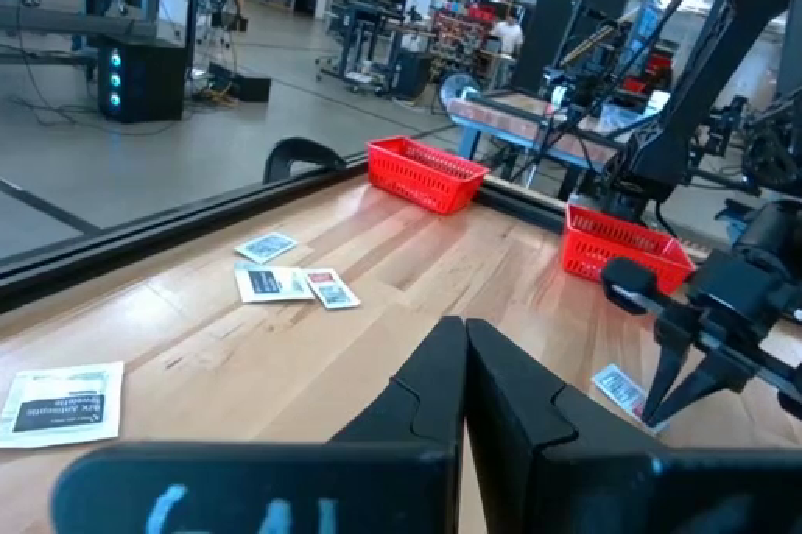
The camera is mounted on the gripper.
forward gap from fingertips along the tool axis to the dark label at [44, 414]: 11.2 cm
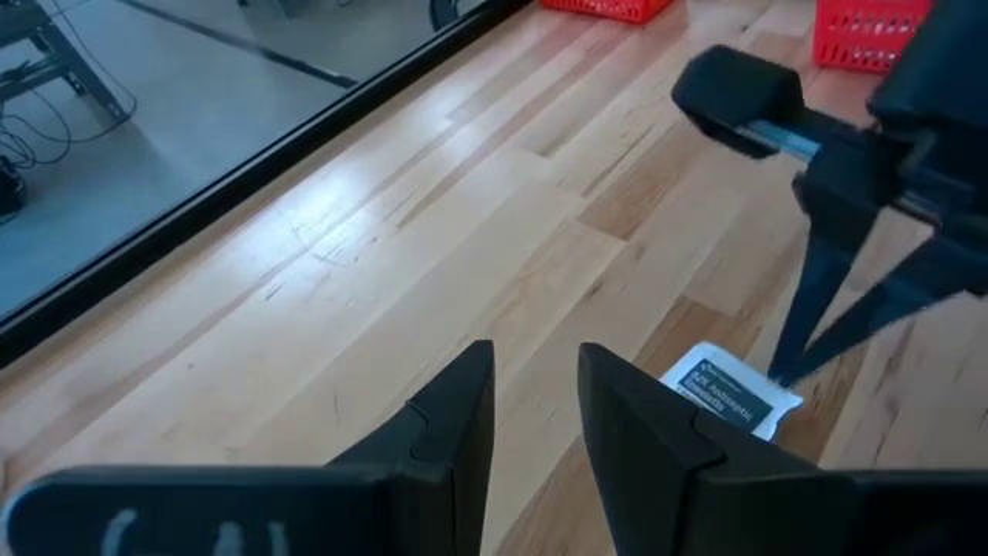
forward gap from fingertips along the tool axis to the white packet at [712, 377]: 8.4 cm
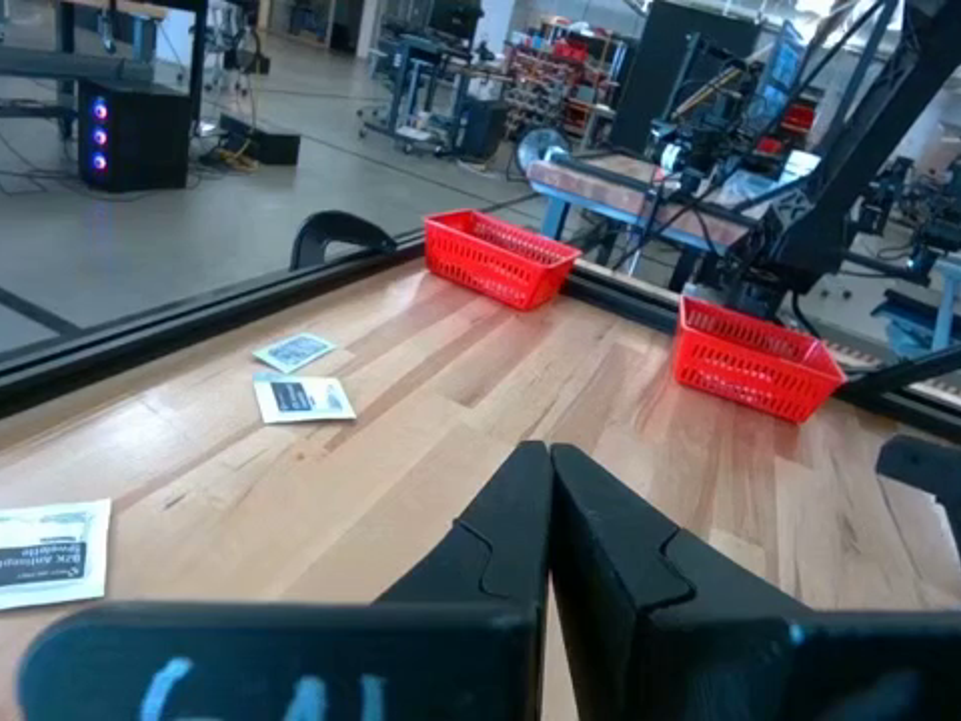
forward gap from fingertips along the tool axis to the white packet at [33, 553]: 12.8 cm
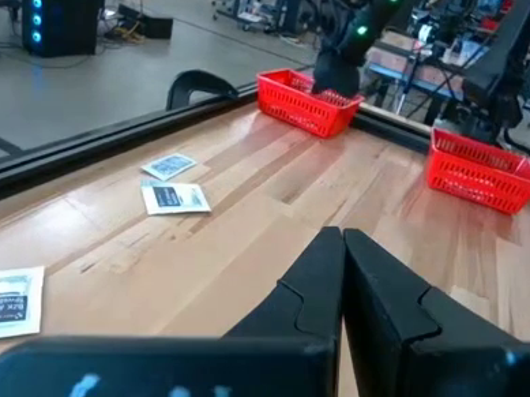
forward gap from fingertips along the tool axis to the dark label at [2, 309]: 11.9 cm
